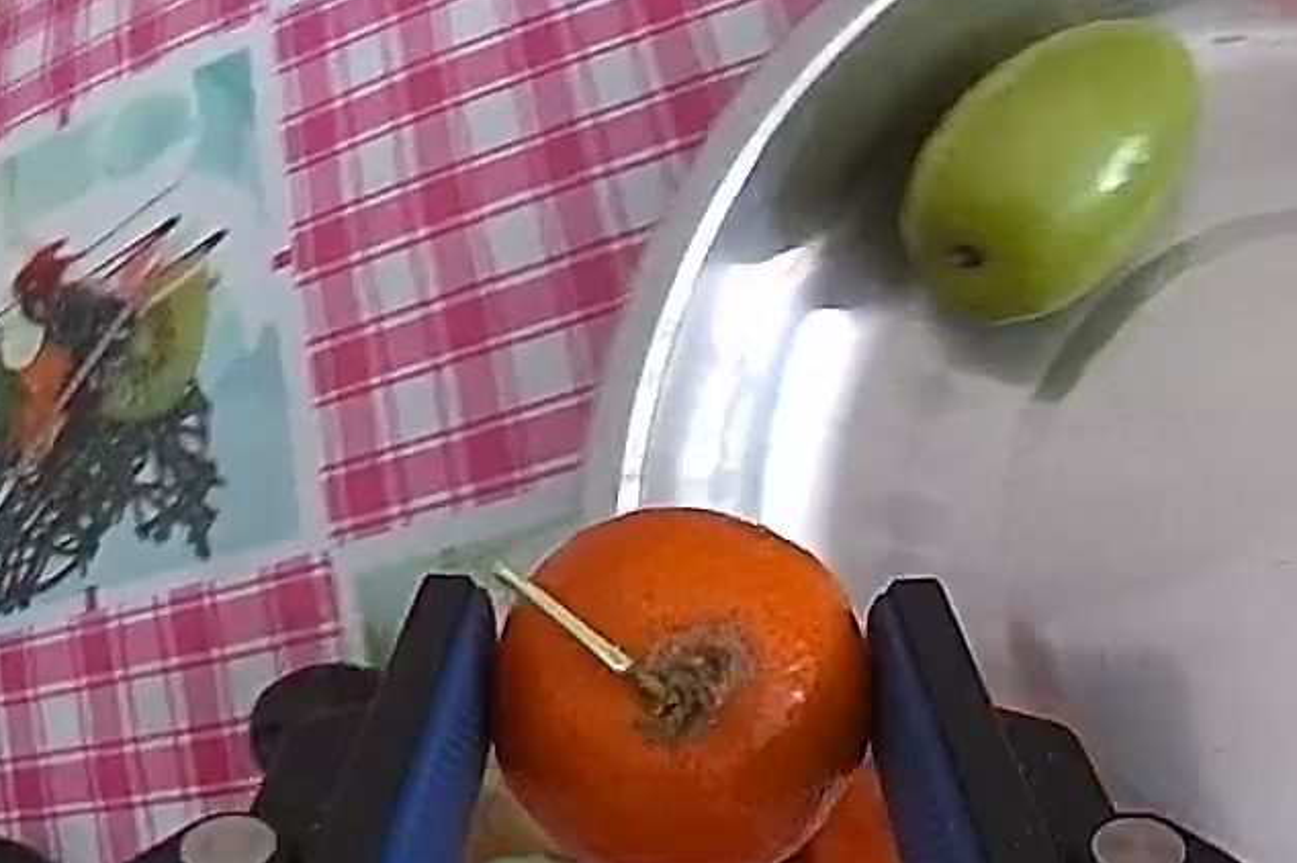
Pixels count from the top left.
Which half of the photo would a careless crop have to discard to lose the part of the metal tray @ (1261,514), right or left? right
Pulling the metal tray @ (1261,514) toward the side edge of the photo it's closest to: left or right? right
